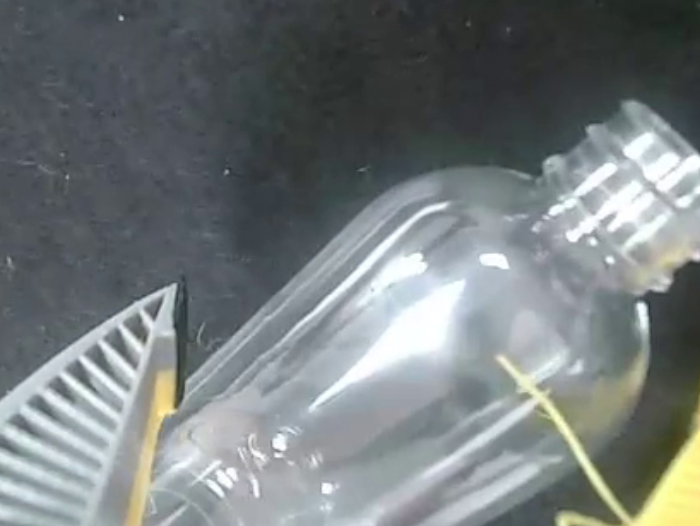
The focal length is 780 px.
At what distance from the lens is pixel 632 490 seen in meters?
0.14

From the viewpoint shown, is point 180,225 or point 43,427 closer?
point 43,427

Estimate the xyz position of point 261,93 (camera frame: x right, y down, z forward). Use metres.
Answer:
(-0.015, -0.029, 0.129)

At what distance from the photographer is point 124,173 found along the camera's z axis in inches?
5.69

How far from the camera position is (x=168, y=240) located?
14.7cm

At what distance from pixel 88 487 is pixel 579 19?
0.09m

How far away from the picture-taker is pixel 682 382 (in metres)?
0.13

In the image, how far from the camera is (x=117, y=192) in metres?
0.15

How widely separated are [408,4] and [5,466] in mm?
84

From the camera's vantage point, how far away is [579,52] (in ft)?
0.37

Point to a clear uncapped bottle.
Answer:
[423,367]

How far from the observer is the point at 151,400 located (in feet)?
0.36

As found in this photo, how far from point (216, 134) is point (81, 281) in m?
0.05

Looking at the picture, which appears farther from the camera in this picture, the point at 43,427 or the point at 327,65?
the point at 327,65

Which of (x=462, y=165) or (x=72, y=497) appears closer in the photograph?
(x=72, y=497)

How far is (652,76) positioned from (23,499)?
0.10 m

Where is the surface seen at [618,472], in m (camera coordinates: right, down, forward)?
(0.043, 0.034, 0.136)

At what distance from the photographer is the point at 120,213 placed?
14.8 cm
